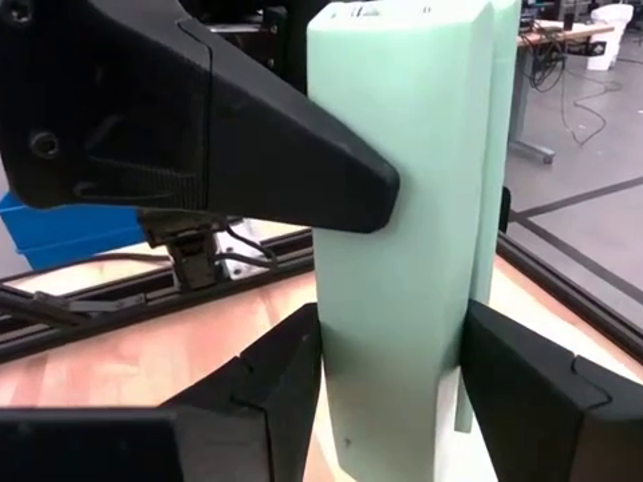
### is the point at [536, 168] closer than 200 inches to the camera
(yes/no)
yes

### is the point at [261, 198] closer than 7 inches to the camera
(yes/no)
yes

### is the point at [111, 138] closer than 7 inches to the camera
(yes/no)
yes

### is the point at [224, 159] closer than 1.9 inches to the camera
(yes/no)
no

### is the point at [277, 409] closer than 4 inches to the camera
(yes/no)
yes

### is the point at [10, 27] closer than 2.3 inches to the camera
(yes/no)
no

